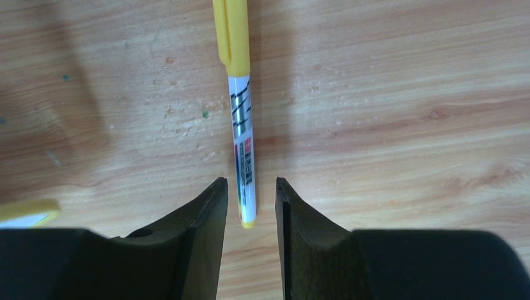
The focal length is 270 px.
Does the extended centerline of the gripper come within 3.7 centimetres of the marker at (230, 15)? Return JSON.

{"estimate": false}

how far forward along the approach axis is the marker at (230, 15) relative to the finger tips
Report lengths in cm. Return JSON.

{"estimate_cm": 2.9}

